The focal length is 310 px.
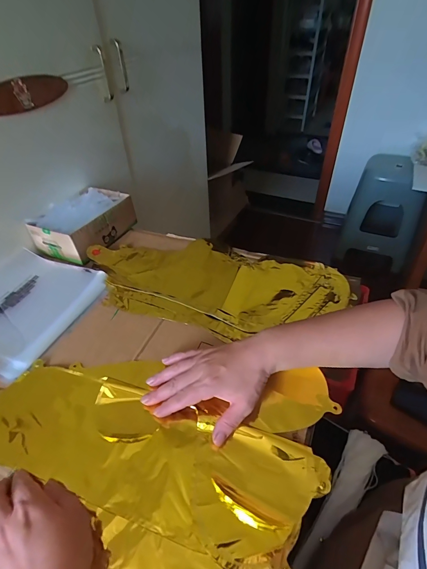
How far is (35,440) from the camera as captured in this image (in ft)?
1.199

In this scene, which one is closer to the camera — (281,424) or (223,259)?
(281,424)

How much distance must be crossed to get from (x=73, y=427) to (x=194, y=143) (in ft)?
3.567

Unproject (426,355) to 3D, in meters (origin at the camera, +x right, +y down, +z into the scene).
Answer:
(0.227, 0.075, 0.326)

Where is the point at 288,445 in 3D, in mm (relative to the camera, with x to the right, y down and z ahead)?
(87, 186, 355)

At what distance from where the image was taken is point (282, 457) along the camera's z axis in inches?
13.67

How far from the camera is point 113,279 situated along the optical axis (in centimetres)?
57.2

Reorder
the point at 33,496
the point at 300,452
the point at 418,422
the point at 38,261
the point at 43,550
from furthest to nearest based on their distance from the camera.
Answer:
the point at 418,422, the point at 38,261, the point at 300,452, the point at 33,496, the point at 43,550

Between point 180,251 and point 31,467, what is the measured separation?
1.399ft

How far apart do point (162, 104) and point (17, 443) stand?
1.047m

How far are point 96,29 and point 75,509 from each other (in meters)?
0.820

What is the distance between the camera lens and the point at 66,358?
45.0 cm

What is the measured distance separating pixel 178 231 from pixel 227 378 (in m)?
1.183

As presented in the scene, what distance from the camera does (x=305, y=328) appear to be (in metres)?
0.392

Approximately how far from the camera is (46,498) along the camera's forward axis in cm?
28.3

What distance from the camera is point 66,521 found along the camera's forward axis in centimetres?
27.4

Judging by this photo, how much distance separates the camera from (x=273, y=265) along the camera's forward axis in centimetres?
60.3

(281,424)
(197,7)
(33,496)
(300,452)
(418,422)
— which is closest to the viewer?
(33,496)

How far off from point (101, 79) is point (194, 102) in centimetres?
42.1

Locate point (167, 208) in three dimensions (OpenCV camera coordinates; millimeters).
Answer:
(-202, -339, 1357)

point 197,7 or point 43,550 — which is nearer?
point 43,550

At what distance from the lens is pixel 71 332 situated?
0.482m
